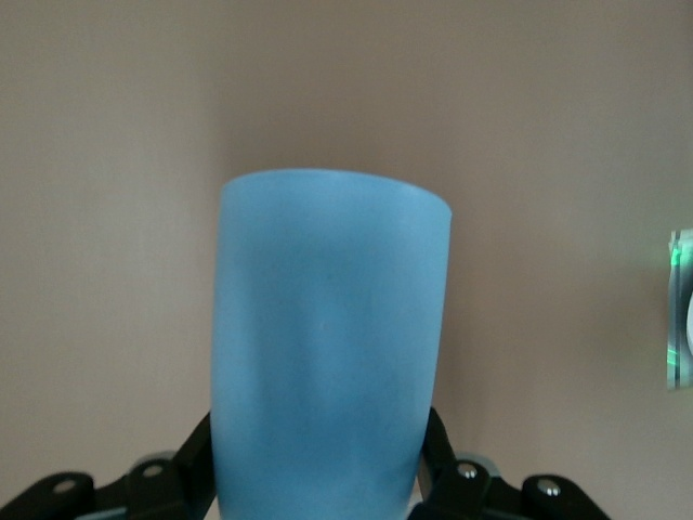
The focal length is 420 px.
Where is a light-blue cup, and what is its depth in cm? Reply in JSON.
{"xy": [332, 257], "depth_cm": 12.8}
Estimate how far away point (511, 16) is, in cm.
41.6
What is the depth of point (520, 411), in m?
0.473
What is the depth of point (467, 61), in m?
0.408
